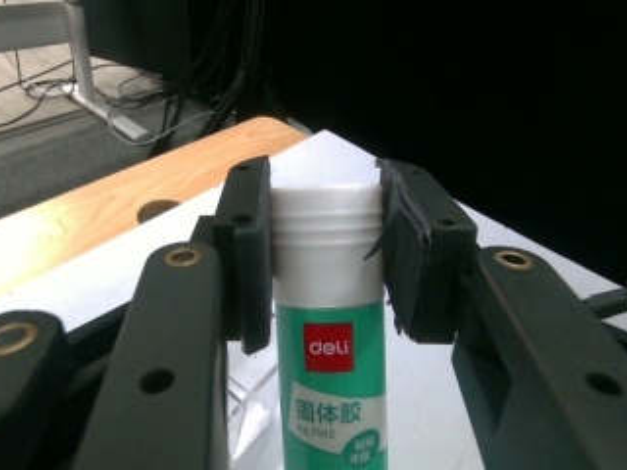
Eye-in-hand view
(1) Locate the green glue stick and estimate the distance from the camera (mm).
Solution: <328, 324>, 101 mm
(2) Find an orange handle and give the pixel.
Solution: I can't find the orange handle in this picture.
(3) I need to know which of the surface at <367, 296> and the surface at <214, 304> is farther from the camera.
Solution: the surface at <367, 296>
